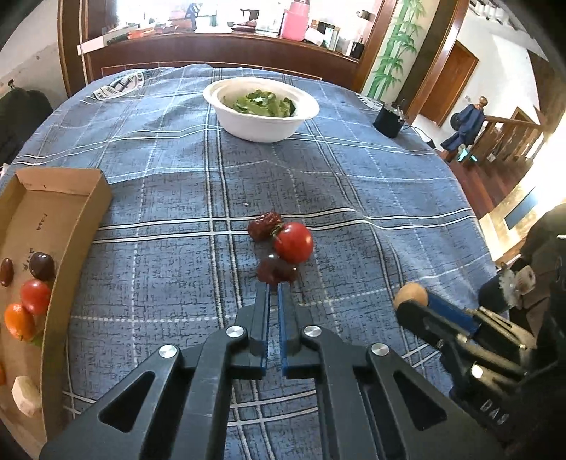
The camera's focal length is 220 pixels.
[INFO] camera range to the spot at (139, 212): 178 mm.
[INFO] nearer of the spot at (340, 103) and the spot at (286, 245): The spot at (286, 245).
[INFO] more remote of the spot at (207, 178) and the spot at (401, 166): The spot at (401, 166).
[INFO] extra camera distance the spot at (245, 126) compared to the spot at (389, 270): 36 mm.
